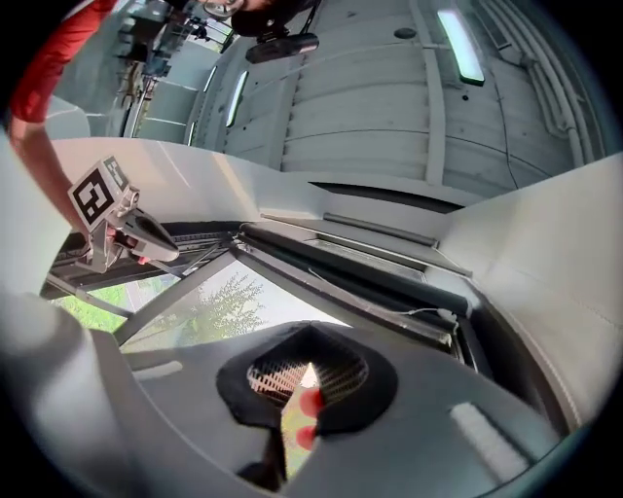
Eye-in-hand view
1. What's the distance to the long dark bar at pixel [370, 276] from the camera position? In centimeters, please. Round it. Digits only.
28
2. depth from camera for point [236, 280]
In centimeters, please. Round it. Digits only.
43
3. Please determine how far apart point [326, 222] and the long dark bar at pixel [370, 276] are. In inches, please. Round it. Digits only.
29
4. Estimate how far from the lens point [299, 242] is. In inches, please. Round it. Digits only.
16
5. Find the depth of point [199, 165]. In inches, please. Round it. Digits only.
14
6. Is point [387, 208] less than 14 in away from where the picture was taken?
No.
